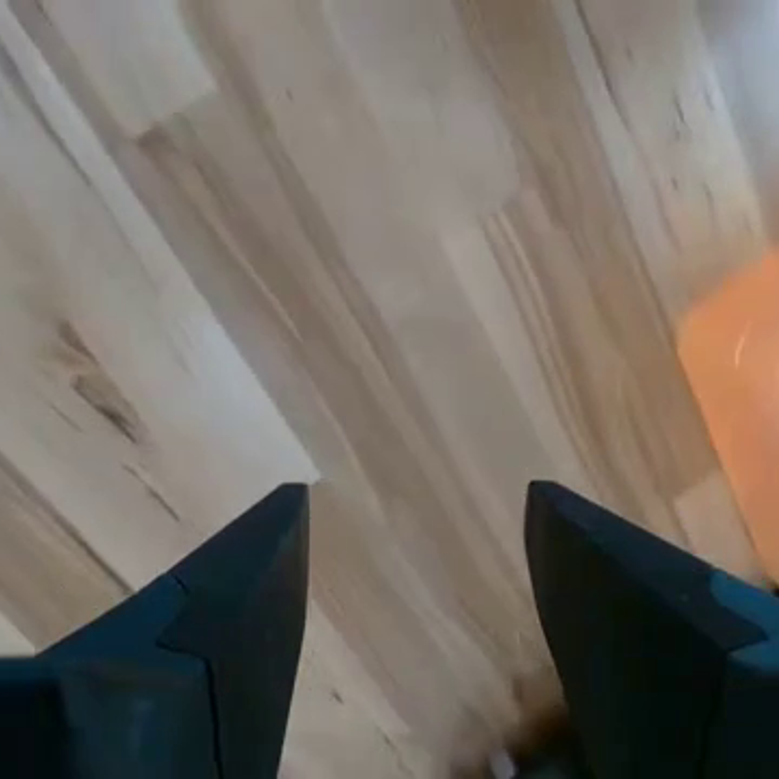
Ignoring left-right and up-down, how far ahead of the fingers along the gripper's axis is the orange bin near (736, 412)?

7.4 inches.

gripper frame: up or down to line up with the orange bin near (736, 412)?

Down.

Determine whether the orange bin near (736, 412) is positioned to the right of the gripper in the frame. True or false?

True.

